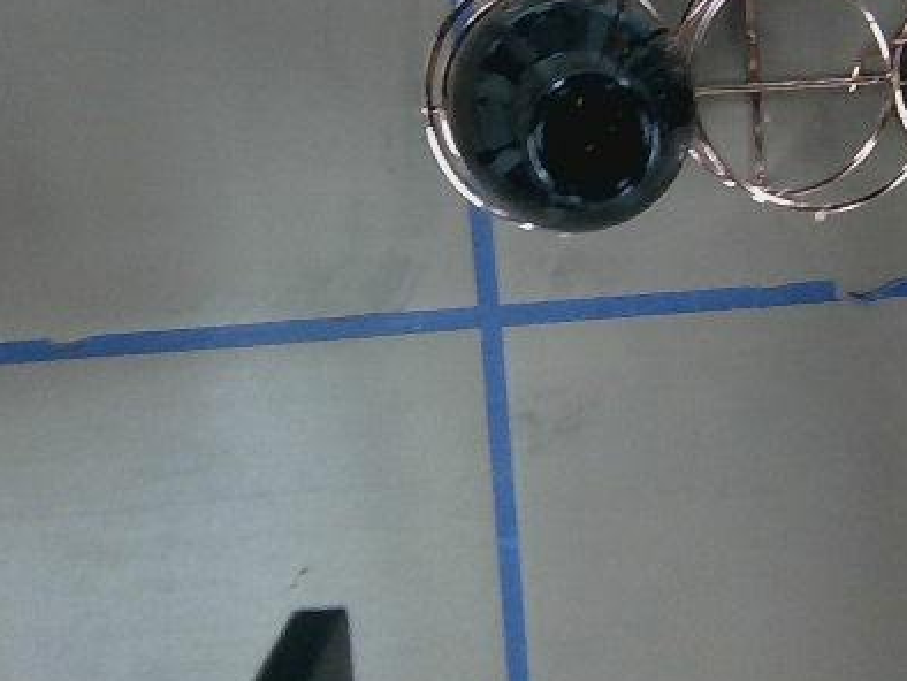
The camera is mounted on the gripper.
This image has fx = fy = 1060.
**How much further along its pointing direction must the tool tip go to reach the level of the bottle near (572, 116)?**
~5 centimeters

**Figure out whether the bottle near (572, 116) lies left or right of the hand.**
Left

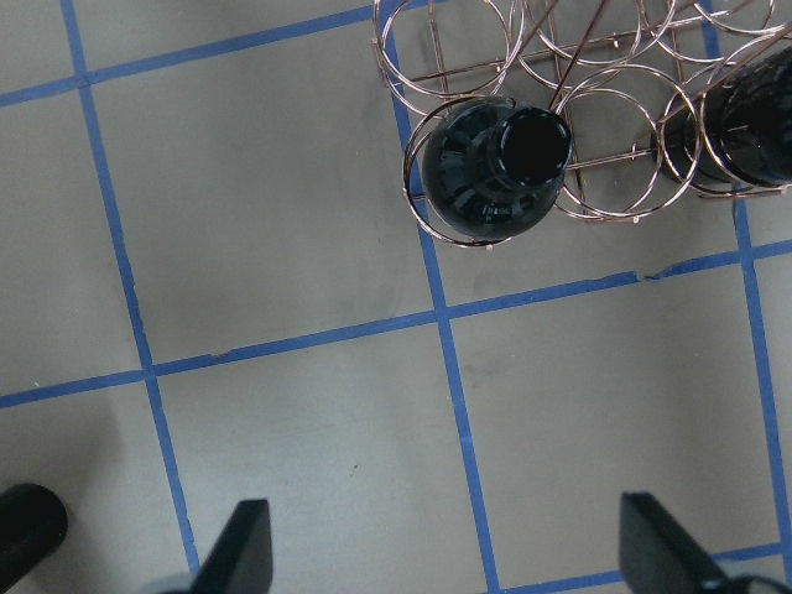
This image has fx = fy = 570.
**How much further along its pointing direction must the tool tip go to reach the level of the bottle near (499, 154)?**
~4 centimeters

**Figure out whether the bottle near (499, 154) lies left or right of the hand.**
Right

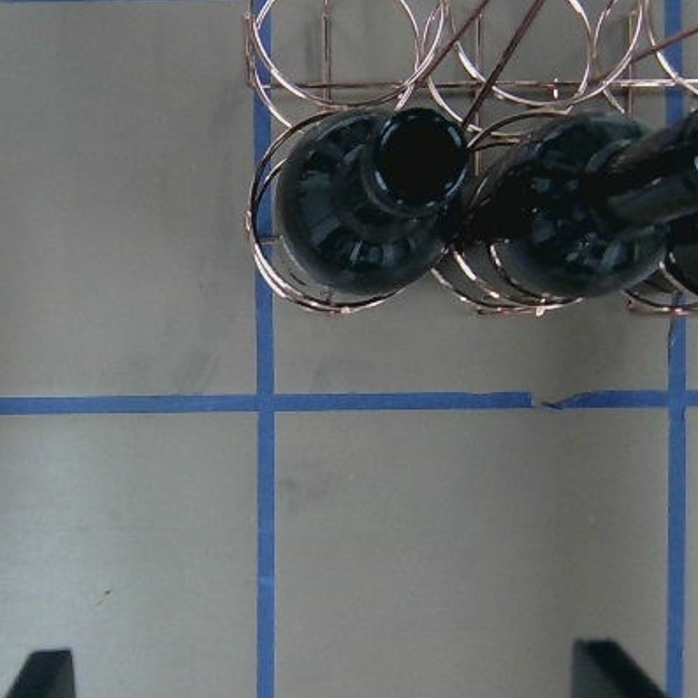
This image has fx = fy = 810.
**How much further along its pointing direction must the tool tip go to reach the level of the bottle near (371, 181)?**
~7 centimeters

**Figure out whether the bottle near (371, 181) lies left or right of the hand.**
Right

